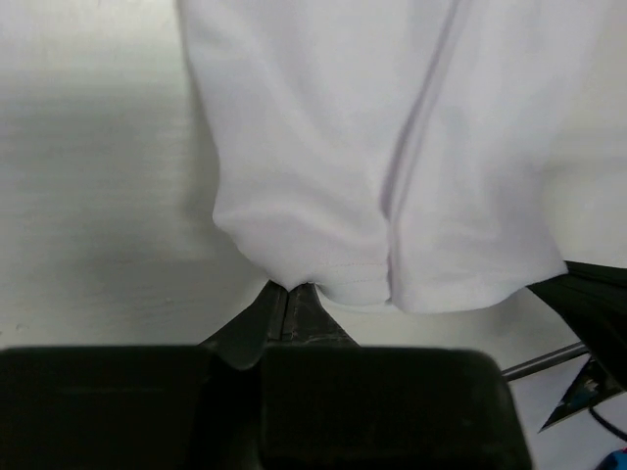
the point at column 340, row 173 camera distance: 6.6 inches
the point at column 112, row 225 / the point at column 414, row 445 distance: 5.6 inches
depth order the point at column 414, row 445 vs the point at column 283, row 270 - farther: The point at column 283, row 270
